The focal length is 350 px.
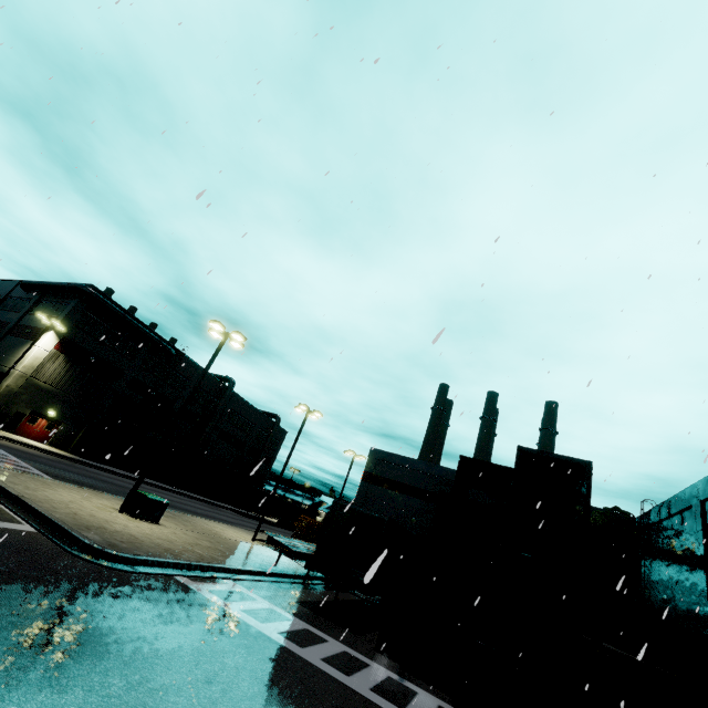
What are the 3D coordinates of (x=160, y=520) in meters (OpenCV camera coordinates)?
(-9.88, 8.52, 18.11)

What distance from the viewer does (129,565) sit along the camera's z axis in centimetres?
1011

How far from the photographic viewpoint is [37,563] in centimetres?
803

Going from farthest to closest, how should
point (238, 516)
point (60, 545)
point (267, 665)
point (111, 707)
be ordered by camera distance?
point (238, 516), point (60, 545), point (267, 665), point (111, 707)

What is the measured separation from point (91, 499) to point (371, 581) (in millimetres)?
13217

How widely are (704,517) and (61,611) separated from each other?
25.1 metres

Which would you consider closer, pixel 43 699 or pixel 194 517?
pixel 43 699

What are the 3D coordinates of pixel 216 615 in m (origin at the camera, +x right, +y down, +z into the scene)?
(-3.58, 6.81, 9.21)

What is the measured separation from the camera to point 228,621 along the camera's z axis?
9172mm

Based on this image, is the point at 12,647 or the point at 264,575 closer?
the point at 12,647

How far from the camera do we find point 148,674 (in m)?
5.65

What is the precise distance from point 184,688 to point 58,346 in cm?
3831

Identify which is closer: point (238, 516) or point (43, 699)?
point (43, 699)

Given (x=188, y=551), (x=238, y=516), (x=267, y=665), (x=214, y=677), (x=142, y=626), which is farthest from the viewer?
(x=238, y=516)

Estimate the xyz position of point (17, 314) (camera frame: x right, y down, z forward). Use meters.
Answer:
(-36.22, -4.22, 38.06)

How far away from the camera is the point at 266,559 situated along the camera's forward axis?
63.3ft

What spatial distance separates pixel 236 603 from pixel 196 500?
37.7 m

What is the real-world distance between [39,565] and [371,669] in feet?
28.6

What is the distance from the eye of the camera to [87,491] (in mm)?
17953

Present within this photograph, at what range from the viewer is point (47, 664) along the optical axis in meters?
4.96

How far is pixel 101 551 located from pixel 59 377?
32.5m

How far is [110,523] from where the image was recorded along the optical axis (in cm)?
1315

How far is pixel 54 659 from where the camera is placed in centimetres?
511
